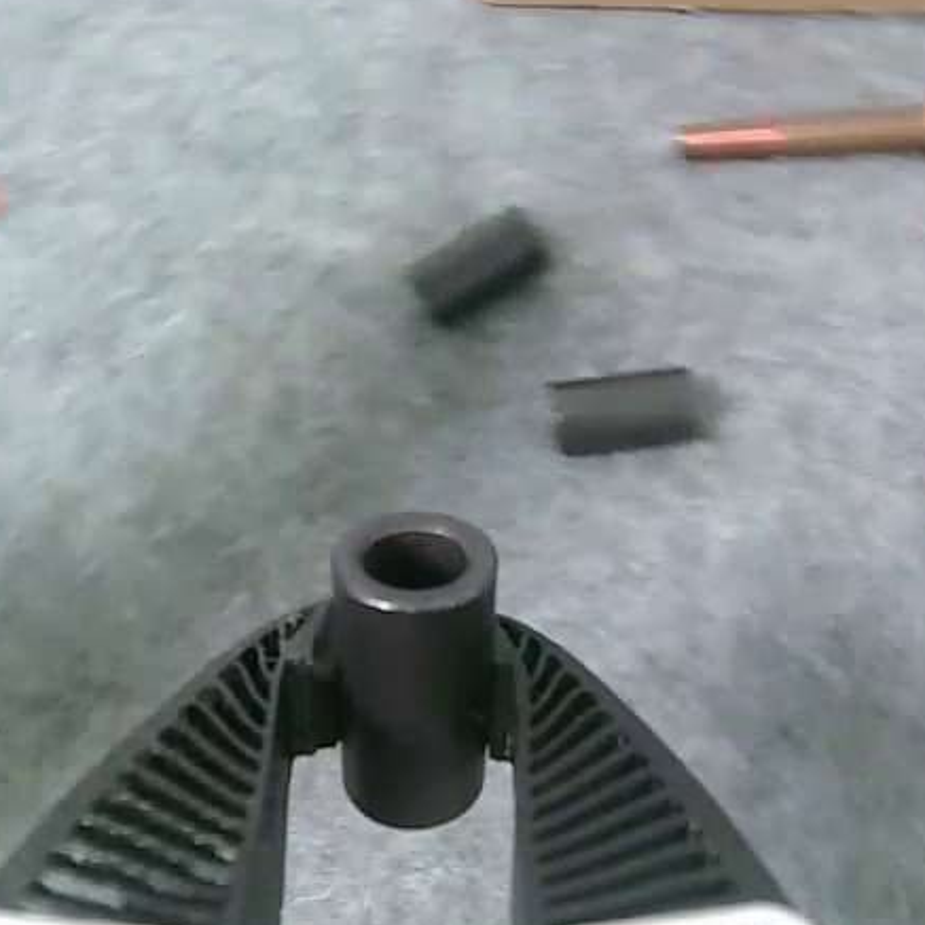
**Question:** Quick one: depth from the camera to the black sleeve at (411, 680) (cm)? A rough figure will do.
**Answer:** 11

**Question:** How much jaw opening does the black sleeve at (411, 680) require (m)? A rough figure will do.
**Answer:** 0.02

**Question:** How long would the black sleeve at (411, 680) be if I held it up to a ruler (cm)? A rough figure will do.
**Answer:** 4

